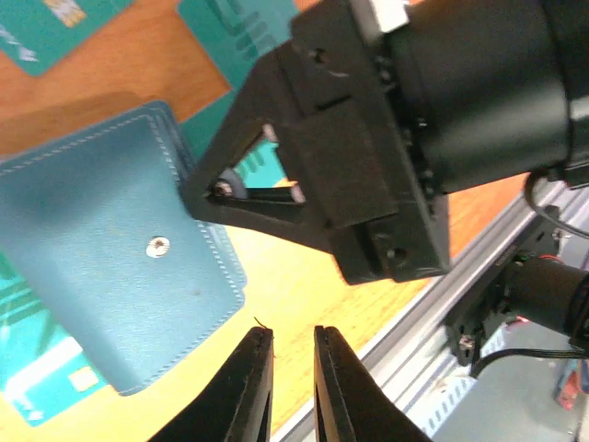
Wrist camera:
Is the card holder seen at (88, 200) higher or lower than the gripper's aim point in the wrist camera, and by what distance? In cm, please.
2.1 up

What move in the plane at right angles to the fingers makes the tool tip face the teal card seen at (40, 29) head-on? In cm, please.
9.1 to the left; 7.7 up

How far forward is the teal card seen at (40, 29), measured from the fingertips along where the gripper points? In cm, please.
7.0

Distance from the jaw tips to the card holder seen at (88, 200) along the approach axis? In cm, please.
4.9

